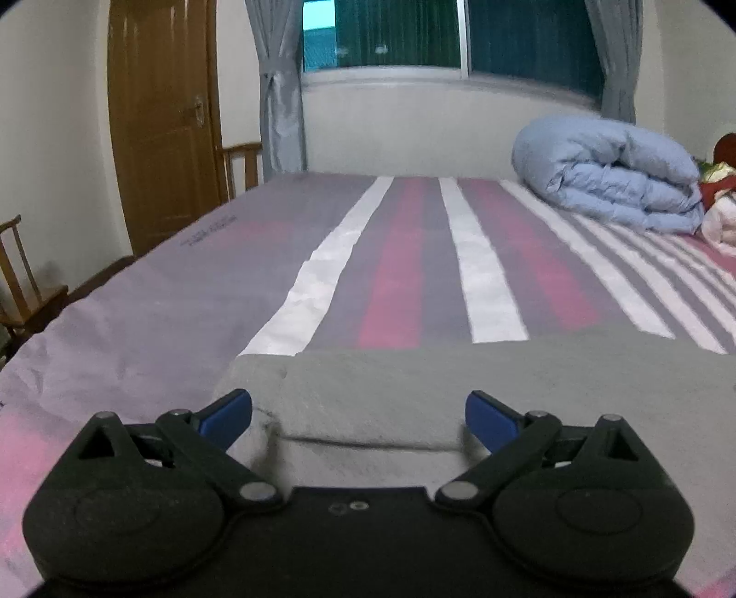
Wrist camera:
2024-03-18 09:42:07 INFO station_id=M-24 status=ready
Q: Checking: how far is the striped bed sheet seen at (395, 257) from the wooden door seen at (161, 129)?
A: 175.0cm
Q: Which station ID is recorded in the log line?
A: M-24
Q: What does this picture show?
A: It shows a gripper facing a piece of grey cloth on a bed in a bedroom with a door, a window and curtains.
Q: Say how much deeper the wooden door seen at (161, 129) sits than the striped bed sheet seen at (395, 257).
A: 98.7cm
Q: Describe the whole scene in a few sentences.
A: A bedroom is seen from a gripper whose dark jaws with blue pads frame the bottom of the view. A grey cloth lies on a bed with a striped sheet, and a bundled light-blue duvet sits toward the back right. Behind the bed are a curtained window and a brown wooden door, with wooden chairs at the left.
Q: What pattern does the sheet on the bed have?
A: Stripes in white, pink and greyish purple
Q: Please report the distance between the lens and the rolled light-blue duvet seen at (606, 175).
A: 63.7cm
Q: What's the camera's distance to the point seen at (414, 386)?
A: 22.3cm
